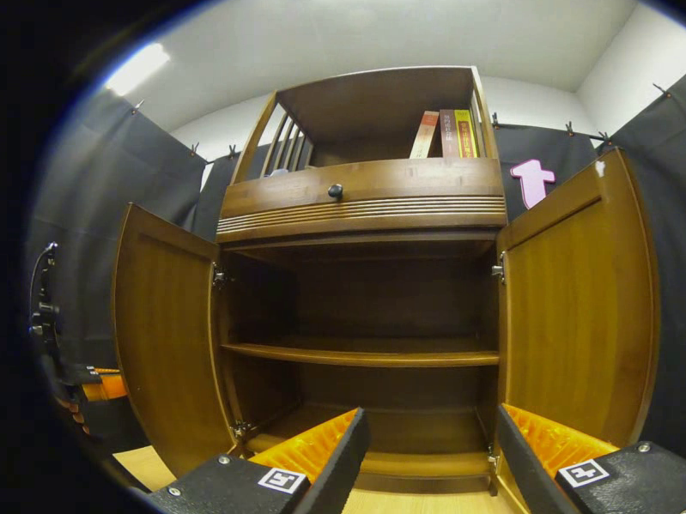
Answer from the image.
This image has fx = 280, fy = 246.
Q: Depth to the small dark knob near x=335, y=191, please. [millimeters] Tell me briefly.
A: Roughly 478 mm.
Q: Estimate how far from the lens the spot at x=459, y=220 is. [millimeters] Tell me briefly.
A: 409 mm from the camera.
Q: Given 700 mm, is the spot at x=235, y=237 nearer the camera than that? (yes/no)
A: Yes.
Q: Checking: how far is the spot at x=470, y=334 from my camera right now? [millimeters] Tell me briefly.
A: Around 703 mm.
